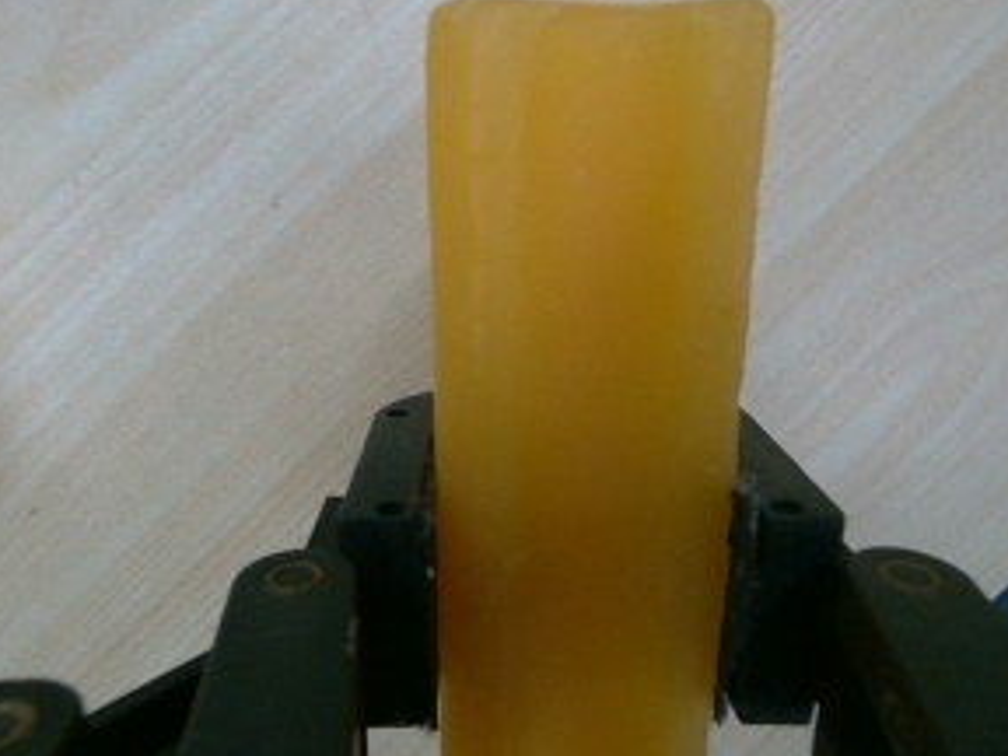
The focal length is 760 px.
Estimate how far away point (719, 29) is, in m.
0.06
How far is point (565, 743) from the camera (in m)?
0.08
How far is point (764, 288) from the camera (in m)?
0.19
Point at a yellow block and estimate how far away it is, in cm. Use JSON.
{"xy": [593, 99], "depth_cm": 6.2}
